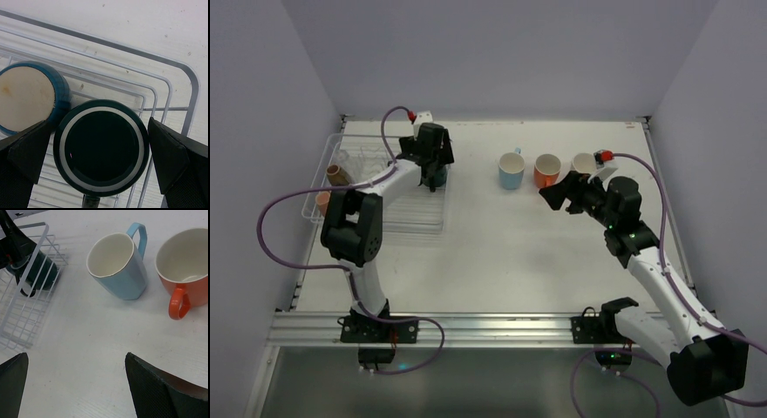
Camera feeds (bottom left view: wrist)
Q1. find the forward offset of the light blue mug located at (x=118, y=262) from the fingertips along the tool axis
Options: 23 centimeters | 3 centimeters | 5 centimeters | 11 centimeters
A1. 23 centimeters

Q2. Which way, and how far, should the hand shift sideways to be centered on the light blue mug located at (x=118, y=262)?
Options: right: 7 centimeters | left: 7 centimeters
A2. right: 7 centimeters

